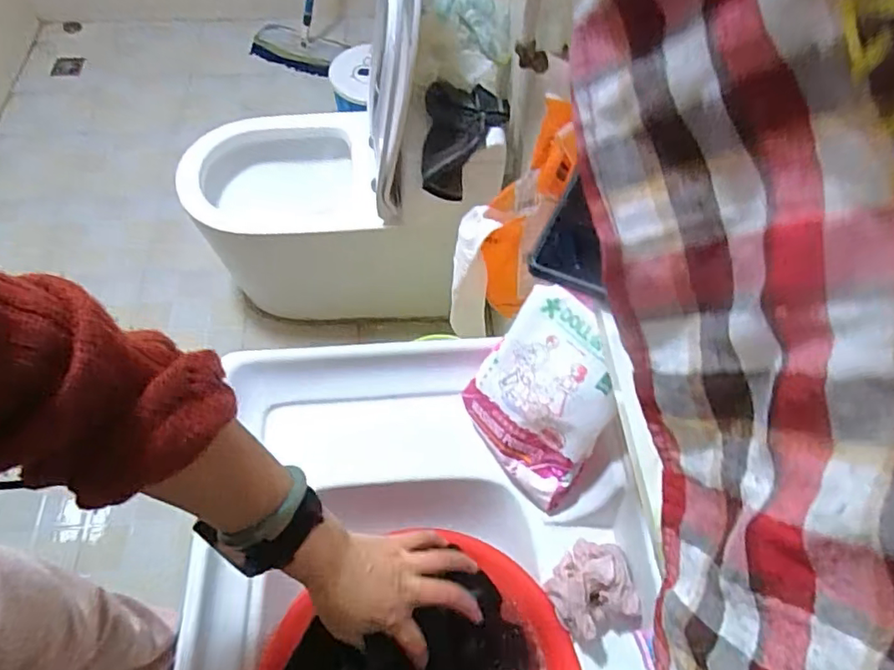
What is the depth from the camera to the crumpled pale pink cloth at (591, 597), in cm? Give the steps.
Opposite edges: (575, 543), (605, 633)
Actual size across the view ~ 9.8 cm
Size in the image = sqrt((605 - 575)**2 + (633 - 543)**2) = 95 px
Focal length ~ 560 px
Distance from the camera = focal length * actual size / size in the image = 560 * 9.8 / 95 = 57.8 cm
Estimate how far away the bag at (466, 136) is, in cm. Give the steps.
Opposite edges: (447, 81), (447, 200)
Actual size across the view ~ 22.5 cm
Size in the image = 200 - 81 = 119 px
Distance from the camera = focal length * actual size / size in the image = 560 * 22.5 / 119 = 105.9 cm
